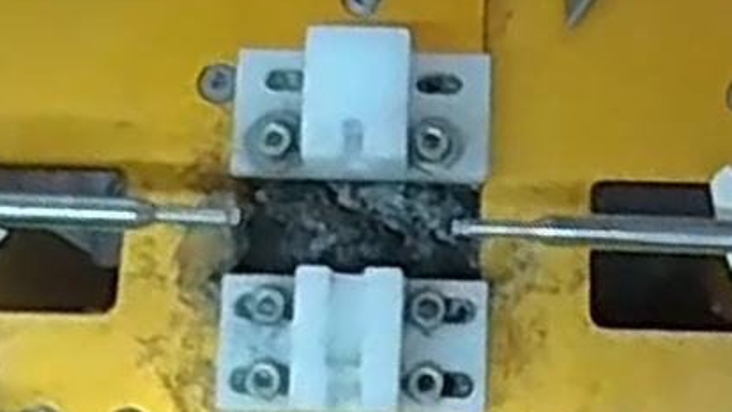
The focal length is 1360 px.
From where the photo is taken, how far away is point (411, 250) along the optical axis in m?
0.283

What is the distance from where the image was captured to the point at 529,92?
0.918 ft

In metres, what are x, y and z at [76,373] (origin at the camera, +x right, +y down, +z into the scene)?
(-0.057, 0.033, 0.275)

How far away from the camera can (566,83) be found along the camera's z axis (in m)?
0.280

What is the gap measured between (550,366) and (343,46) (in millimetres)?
76

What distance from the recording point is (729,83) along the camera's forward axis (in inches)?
10.94

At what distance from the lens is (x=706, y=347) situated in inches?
10.55

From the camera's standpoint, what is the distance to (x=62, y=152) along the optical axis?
28.4 centimetres

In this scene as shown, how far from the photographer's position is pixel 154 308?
27.7 centimetres

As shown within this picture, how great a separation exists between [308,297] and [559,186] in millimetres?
60

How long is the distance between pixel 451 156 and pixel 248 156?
40 mm

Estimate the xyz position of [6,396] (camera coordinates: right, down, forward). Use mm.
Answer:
(-71, 37, 275)

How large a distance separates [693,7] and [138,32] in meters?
0.118

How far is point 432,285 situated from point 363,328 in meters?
0.017

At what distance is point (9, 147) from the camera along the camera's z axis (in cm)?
28.4

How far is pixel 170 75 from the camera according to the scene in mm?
287

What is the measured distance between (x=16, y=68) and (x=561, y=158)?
11.6 centimetres

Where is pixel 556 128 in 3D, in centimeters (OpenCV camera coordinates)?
(3.9, -1.6, 27.8)
